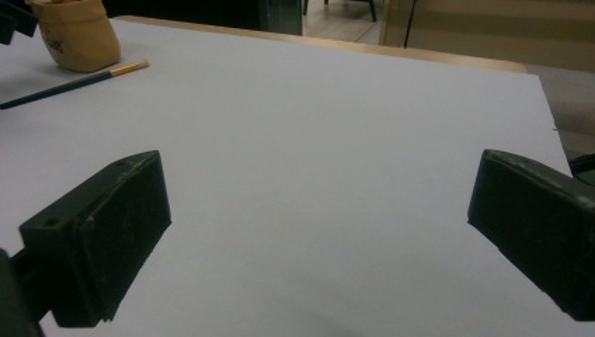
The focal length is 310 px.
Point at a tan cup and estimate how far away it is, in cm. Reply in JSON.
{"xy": [75, 25], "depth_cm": 34.4}
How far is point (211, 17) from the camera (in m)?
1.374
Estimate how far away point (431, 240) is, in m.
0.172
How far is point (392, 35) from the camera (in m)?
1.471
